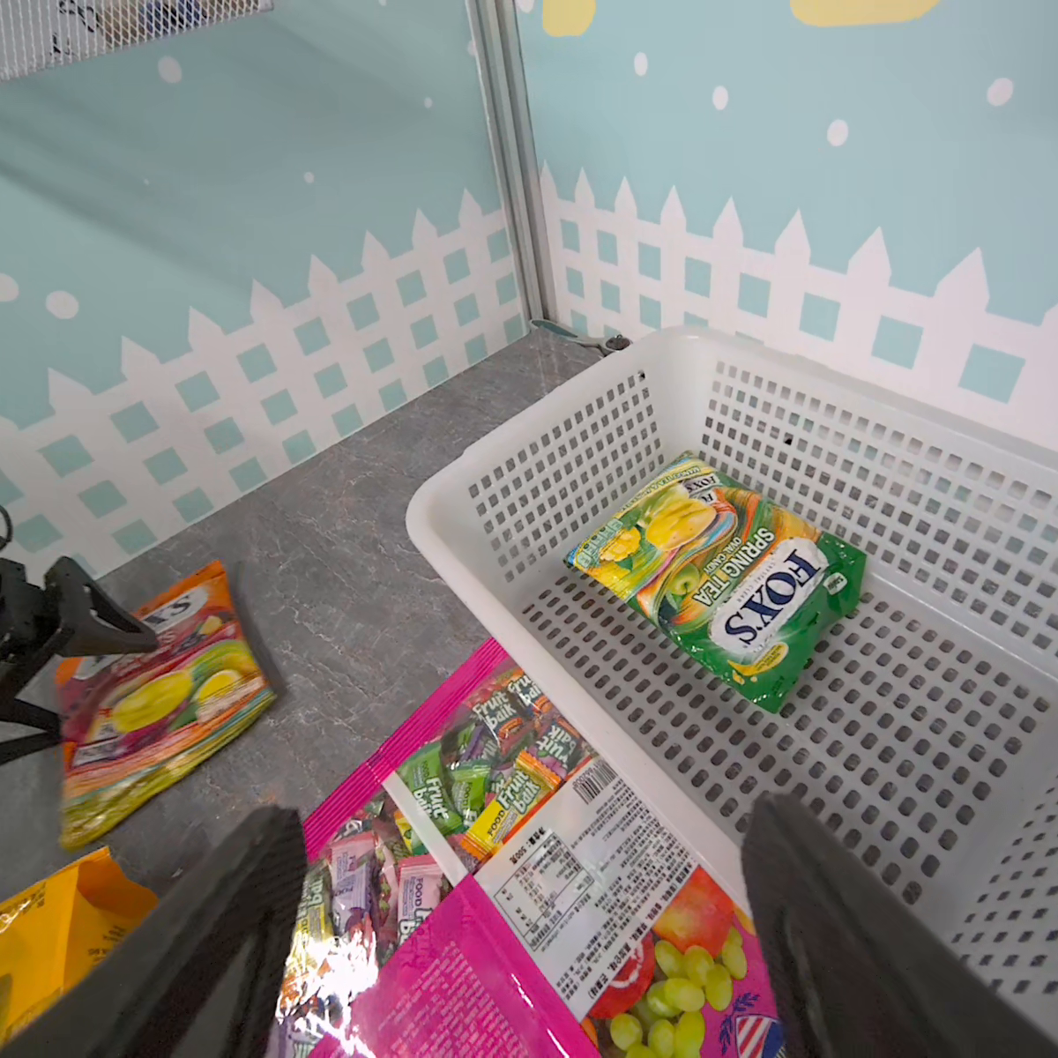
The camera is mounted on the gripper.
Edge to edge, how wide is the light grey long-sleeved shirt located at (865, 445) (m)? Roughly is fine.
No light grey long-sleeved shirt in view, so I can't say.
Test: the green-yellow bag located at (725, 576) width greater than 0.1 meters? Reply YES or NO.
YES.
